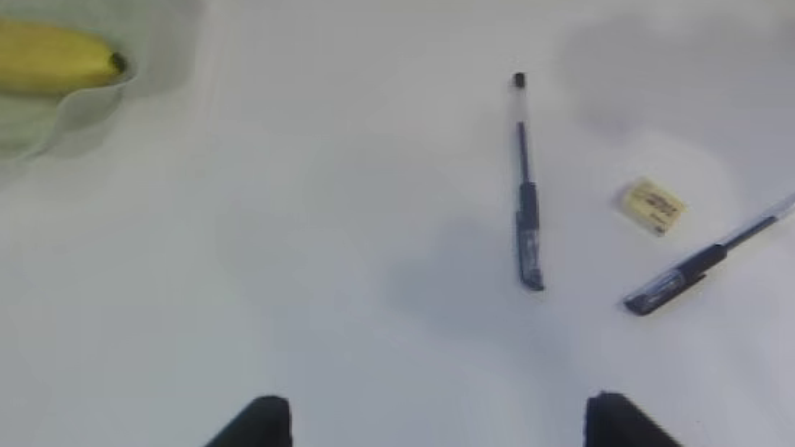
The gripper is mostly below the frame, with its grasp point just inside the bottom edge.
How far apart are the fingertips and the pen at (672, 282)?
About 313 mm.
Compute the lateral displacement of the eraser at (655, 209) from the center of the fingertips.
130 mm to the right.
How much farther forward along the gripper's pointing direction is the eraser at (655, 209) than the fingertips?
About 300 mm.
